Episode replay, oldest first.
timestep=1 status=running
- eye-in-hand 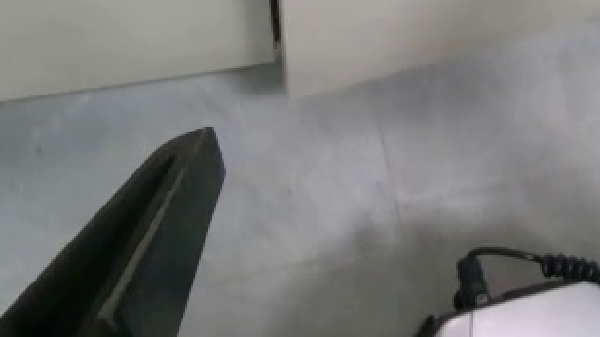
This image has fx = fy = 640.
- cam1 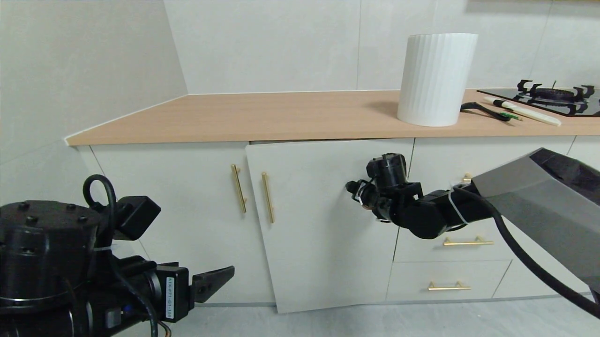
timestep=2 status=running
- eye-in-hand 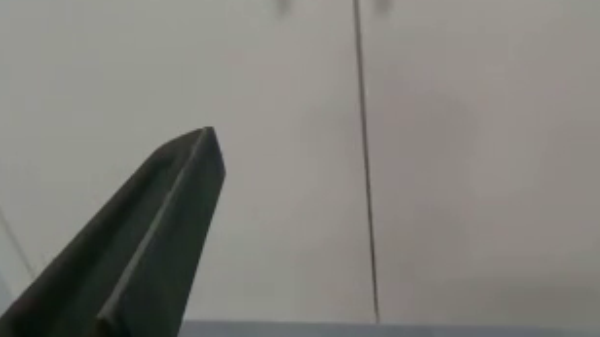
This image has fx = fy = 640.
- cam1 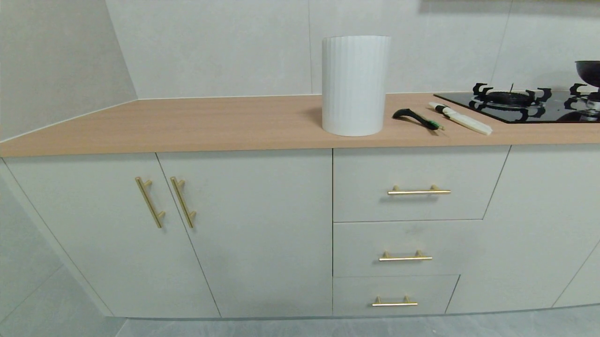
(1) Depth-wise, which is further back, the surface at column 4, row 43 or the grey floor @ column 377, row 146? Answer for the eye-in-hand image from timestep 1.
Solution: The grey floor @ column 377, row 146, I'd say.
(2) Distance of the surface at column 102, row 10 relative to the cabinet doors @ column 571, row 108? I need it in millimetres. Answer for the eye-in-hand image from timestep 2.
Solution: Roughly 395mm in a straight line.
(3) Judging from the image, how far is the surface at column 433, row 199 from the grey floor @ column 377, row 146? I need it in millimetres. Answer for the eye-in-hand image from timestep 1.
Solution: 101mm or so.
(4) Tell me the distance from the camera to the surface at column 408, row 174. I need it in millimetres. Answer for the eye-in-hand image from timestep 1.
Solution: 814mm, roughly.
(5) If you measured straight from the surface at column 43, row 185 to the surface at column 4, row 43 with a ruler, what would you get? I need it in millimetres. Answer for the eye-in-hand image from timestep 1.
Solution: It comes to 268mm.
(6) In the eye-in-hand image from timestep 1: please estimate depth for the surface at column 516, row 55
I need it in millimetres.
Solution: Its depth is about 859mm.
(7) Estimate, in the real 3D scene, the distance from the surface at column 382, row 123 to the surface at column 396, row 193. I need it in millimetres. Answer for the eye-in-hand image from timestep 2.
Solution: Close to 81mm.
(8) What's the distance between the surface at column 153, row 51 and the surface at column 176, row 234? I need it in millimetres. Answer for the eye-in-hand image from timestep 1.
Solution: 543mm
